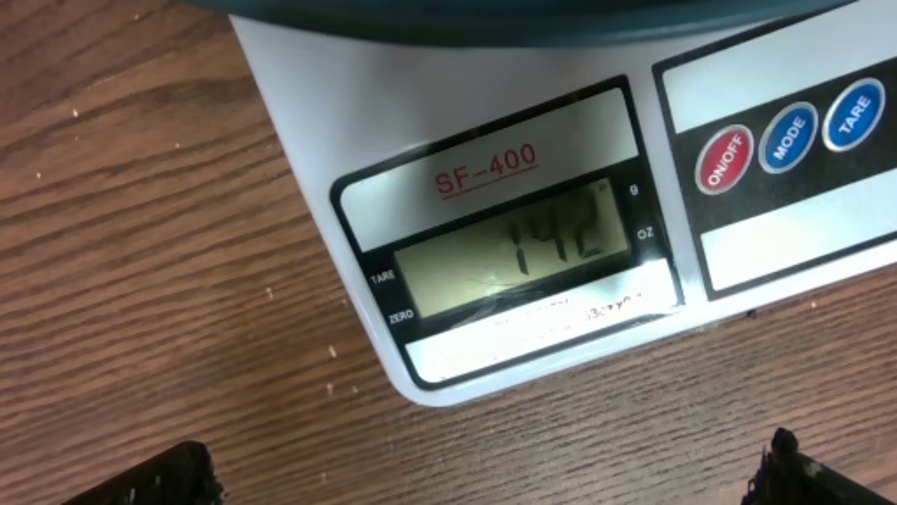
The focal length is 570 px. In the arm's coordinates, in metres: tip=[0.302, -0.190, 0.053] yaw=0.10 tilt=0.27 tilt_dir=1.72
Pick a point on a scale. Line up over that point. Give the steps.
Scale: at (812, 221)
Where the gripper would land: (495, 375)
Error right in the image ≈ 0.072 m
Error up in the image ≈ 0.040 m
Image right, in the arm's axes = (cos(yaw), sin(yaw)) = (cos(0.10), sin(0.10)) = (0.995, 0.100)
Image up, in the arm's axes = (-sin(yaw), cos(yaw)) = (-0.100, 0.995)
Move = error right × image right + error up × image up = 0.072 × (0.995, 0.100) + 0.040 × (-0.100, 0.995) = (0.068, 0.047) m
Target = tip + move = (0.302, -0.190) + (0.068, 0.047) = (0.370, -0.143) m
Length of the move = √(0.068² + 0.047²) = 0.083 m
Lined up before the move (within 0.02 m)? 0.083 ≥ 0.02, so no
